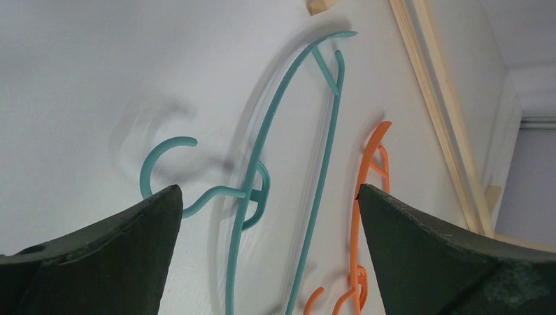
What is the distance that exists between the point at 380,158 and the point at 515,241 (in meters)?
0.434

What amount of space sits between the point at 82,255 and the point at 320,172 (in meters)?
0.272

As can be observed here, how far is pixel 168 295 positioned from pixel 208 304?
3.9cm

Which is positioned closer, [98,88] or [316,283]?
[98,88]

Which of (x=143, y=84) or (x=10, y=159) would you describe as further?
(x=143, y=84)

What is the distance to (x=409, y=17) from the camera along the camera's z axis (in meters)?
0.385

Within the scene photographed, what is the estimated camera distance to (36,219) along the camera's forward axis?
0.586ft

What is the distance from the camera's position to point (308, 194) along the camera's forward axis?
0.325 m

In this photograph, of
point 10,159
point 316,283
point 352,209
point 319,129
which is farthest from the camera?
point 352,209

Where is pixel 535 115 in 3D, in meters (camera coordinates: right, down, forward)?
(0.698, -0.113, 0.817)

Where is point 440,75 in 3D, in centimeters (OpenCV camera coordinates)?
(22.6, -11.4, 41.7)

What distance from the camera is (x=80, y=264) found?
0.070 m

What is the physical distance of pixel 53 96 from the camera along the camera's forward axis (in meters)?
0.178

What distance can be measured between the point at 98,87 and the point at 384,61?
33.2cm

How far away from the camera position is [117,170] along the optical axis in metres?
0.204

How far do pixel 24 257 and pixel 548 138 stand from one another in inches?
42.00

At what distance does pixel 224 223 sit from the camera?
0.859 ft

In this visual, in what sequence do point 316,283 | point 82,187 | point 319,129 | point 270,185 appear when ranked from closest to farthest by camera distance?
1. point 82,187
2. point 270,185
3. point 319,129
4. point 316,283

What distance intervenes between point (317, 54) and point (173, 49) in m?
0.146

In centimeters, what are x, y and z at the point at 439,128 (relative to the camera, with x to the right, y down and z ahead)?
(26.2, -4.7, 48.9)

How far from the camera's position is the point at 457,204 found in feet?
1.937

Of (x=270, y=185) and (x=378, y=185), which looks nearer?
(x=270, y=185)

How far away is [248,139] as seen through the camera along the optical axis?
0.270 meters
